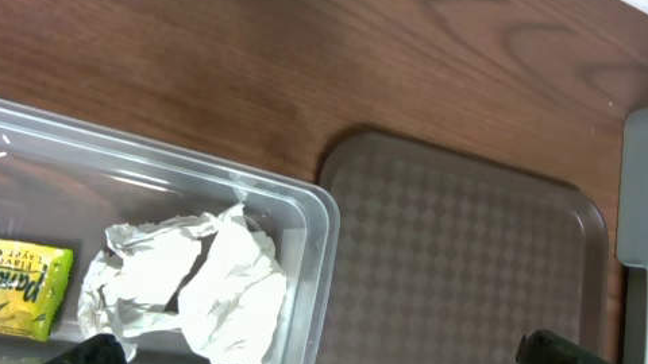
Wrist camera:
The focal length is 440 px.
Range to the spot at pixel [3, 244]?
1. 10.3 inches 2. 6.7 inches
1
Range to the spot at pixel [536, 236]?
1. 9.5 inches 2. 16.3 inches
2
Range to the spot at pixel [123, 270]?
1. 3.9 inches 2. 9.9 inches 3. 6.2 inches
2
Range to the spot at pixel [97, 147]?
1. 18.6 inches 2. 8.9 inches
2
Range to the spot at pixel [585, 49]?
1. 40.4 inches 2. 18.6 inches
2
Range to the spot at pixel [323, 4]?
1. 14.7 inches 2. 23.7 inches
1
